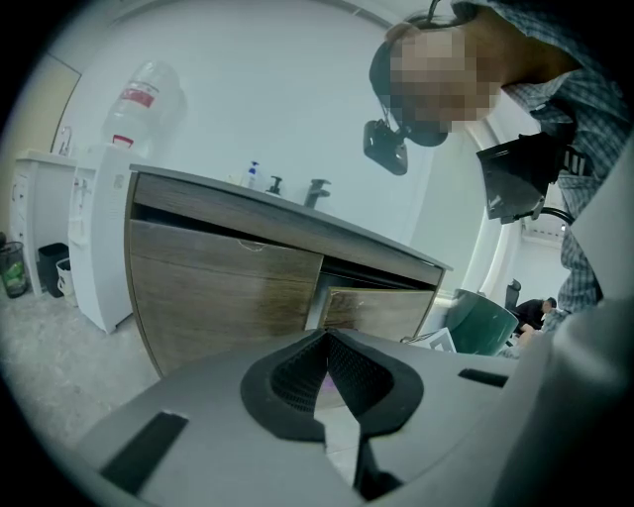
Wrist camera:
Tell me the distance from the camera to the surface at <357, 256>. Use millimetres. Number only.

284

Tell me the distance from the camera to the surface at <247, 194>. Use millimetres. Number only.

204

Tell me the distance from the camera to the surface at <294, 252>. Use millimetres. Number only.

254

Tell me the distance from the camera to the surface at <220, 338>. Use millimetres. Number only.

250

